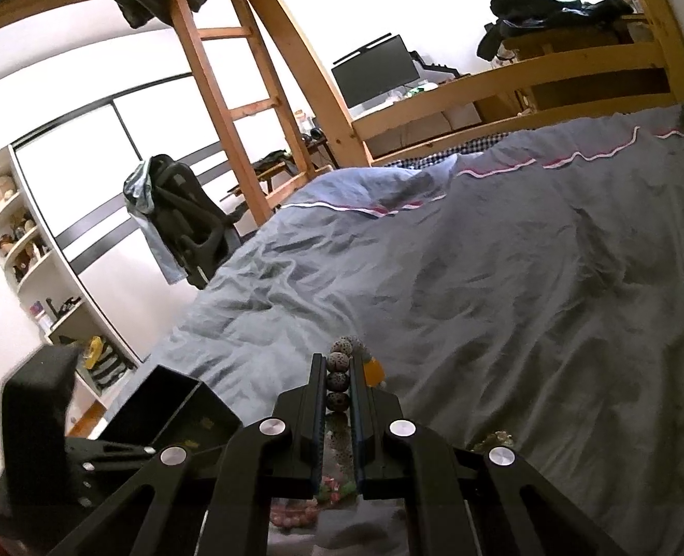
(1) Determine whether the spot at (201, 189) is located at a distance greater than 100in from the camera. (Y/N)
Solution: N
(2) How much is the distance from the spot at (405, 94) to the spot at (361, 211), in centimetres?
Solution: Best guess: 147.2cm.
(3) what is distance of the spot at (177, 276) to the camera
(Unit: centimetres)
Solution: Its depth is about 147.2cm.
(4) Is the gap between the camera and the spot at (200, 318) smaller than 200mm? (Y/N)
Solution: N
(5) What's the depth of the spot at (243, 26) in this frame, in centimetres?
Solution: It's roughly 74.5cm from the lens.
